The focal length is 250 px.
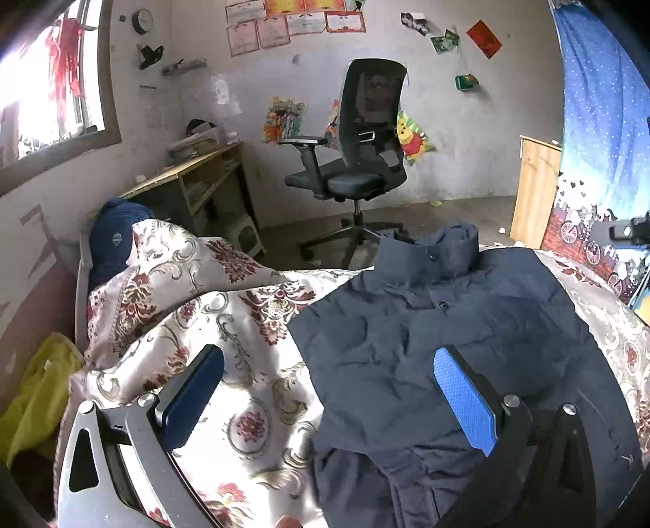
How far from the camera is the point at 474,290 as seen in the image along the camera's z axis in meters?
0.34

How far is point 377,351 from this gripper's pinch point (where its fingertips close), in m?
0.17

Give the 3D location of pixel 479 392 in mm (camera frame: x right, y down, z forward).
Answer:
(52, 41, 66)

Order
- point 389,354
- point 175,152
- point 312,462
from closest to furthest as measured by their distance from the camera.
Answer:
point 312,462 → point 389,354 → point 175,152

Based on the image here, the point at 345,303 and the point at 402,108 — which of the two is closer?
the point at 345,303

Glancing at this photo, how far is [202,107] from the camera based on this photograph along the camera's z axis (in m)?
1.27

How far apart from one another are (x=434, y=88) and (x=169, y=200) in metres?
1.92

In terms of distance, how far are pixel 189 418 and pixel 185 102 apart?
1.92 metres

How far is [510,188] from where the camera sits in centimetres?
189.8

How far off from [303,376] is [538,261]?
1.550 feet

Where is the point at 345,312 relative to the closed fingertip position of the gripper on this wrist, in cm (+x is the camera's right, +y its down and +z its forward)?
(2.9, 2.4, 24.0)

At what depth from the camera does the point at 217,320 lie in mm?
356

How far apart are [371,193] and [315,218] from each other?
91.4cm

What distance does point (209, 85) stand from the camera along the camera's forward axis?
1.19m

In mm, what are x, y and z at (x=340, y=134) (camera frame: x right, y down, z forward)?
(49, -498, 794)

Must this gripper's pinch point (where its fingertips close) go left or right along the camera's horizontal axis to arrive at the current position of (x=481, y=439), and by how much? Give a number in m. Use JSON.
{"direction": "right", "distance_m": 0.050}

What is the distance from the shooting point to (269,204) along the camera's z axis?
5.791 ft

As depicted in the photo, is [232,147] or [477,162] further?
[477,162]

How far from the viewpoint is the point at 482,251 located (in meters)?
0.42

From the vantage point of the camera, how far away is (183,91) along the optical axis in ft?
3.80

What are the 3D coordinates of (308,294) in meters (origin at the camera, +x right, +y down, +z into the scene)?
(-0.034, 0.041, 0.464)

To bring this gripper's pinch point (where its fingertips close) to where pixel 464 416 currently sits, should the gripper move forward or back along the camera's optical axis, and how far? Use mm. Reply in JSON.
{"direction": "back", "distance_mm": 60}

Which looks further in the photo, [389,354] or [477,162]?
[477,162]

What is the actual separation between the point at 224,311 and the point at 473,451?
40.0 centimetres

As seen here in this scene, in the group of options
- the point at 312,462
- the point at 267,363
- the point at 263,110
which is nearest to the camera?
the point at 312,462

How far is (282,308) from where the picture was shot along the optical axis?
443 millimetres

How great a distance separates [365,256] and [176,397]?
53.63 inches
